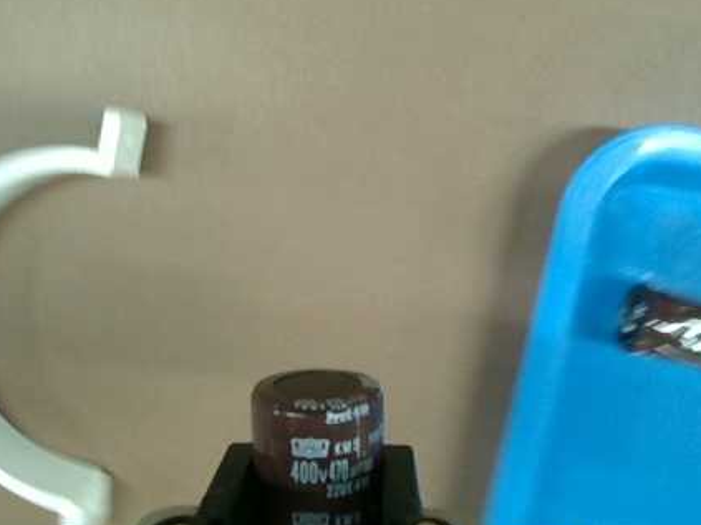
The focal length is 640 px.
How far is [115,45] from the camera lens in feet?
0.906

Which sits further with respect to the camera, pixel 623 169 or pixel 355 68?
pixel 355 68

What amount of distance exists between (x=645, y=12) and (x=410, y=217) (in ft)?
0.410

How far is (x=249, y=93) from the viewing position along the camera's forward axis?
0.275 m

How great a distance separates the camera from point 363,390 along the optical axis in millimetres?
144

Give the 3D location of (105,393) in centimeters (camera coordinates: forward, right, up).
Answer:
(30.8, -11.7, -6.3)

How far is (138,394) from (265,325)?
0.238ft

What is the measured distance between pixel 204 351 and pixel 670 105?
0.749 feet

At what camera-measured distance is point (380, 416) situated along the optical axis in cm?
14.5

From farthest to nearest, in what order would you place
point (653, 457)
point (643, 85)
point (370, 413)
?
point (653, 457) → point (643, 85) → point (370, 413)

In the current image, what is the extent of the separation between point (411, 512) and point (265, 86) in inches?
7.80

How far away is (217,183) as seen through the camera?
11.16 inches

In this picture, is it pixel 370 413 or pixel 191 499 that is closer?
pixel 370 413

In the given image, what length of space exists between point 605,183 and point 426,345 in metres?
0.104

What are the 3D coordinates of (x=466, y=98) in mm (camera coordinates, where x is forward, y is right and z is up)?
(267, 48, 68)

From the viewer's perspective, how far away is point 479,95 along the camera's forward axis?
0.872ft

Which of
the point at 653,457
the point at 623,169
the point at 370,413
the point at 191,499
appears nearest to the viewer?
the point at 370,413

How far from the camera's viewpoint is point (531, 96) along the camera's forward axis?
0.264 m

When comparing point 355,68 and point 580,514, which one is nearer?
point 355,68

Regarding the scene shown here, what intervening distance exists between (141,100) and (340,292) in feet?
0.396

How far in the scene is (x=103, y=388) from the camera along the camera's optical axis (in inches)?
12.12

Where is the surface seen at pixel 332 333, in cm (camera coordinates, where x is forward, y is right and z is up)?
(29.2, -0.8, -3.2)

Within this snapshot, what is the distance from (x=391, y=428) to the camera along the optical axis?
0.979 feet
